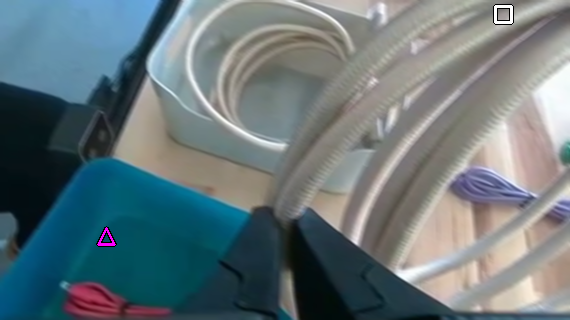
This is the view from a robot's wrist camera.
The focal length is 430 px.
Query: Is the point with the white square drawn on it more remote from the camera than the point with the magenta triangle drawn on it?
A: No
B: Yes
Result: A: No
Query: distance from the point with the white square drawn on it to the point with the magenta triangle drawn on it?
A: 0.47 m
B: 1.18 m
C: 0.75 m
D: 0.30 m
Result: D: 0.30 m
